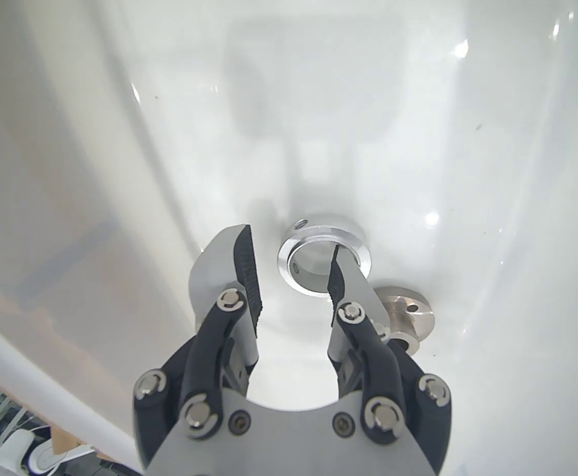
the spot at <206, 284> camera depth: 3.9 in.
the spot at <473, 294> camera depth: 5.6 in.
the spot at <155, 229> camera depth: 5.8 in.
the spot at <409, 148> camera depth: 4.2 in.
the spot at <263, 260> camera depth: 5.9 in.
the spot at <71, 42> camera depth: 3.9 in.
